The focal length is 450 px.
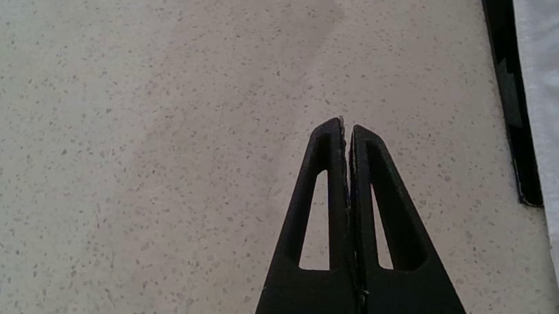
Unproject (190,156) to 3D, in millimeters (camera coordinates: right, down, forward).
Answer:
(-63, 0, 320)

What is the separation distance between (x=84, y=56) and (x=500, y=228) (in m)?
0.337

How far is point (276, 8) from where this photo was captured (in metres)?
0.369

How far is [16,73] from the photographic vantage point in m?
0.365

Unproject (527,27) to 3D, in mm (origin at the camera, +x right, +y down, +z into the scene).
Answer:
(187, -98, 327)

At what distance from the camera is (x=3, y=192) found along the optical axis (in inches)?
12.70

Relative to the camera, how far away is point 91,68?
0.360m

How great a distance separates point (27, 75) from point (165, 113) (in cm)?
12.5

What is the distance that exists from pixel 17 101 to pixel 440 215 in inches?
12.82

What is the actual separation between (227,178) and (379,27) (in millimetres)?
170

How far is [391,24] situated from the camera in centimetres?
35.0

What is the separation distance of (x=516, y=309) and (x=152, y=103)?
28.3 cm

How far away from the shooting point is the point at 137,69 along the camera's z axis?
1.167 ft

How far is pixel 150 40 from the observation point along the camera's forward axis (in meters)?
0.367

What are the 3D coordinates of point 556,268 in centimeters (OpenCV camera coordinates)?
(17.4, 7.0, 27.2)

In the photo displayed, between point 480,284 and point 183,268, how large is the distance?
18.8cm

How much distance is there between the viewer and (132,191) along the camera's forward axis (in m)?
0.314

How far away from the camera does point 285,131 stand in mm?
321
